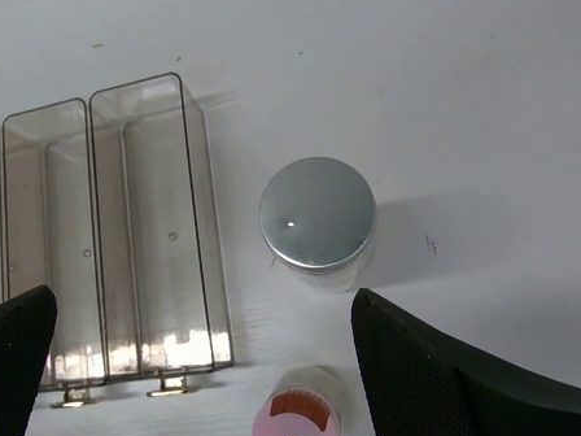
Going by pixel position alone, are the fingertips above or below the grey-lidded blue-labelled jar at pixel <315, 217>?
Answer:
below
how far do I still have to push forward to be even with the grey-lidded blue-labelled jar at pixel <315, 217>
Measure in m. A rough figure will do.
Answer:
0.09 meters
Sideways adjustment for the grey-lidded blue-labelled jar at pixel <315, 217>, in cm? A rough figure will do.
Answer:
5 centimeters right
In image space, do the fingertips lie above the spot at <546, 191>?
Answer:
no
